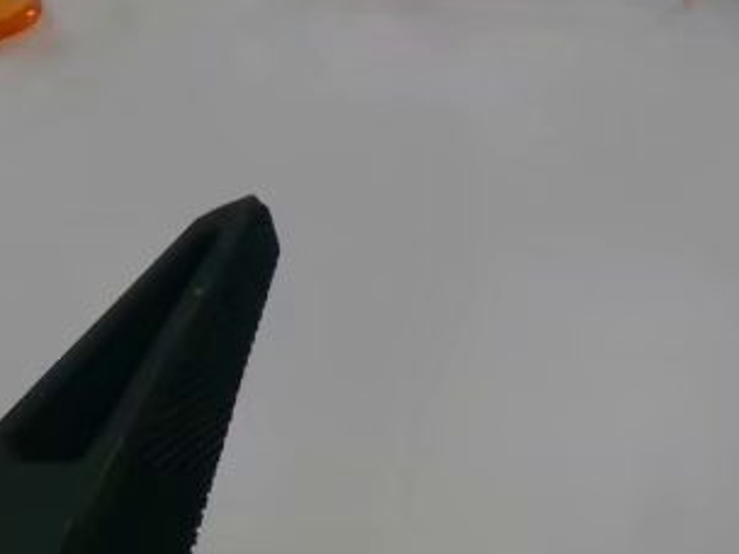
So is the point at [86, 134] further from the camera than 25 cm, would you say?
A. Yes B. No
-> A
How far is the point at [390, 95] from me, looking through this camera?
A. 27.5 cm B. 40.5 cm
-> B
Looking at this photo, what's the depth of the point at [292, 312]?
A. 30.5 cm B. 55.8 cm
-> A
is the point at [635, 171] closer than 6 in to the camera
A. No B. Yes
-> A
